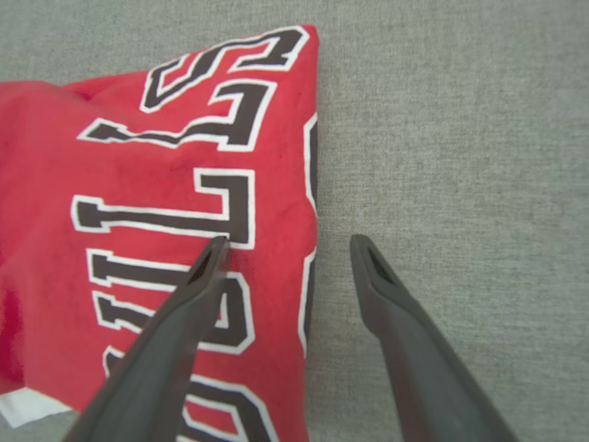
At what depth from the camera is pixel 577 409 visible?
10.7 cm

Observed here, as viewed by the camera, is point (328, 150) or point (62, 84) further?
point (62, 84)

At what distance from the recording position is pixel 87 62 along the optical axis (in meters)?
0.151

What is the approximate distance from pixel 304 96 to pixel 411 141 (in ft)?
0.154

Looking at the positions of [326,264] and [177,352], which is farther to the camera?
[326,264]

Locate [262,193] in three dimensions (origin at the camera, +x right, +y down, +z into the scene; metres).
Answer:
(-0.011, -0.009, 0.098)

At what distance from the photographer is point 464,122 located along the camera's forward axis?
119 mm

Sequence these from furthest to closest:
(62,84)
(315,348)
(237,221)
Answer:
(62,84), (315,348), (237,221)

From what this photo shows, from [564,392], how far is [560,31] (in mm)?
136

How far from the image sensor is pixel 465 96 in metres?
0.120

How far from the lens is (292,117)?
10.3cm

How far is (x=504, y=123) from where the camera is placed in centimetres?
11.7

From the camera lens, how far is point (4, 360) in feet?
0.398

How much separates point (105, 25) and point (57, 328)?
0.154 m

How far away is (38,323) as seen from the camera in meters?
0.115

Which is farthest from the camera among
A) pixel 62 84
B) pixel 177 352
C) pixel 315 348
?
pixel 62 84

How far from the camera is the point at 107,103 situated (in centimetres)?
12.4

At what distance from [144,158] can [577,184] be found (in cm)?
15.5

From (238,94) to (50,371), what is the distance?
0.136 metres

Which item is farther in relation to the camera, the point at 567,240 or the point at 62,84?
the point at 62,84

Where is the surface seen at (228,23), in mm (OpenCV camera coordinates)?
(-31, -94, 140)

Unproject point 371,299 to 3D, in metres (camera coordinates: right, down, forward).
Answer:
(0.021, 0.022, 0.085)

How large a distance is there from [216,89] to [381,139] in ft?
0.219
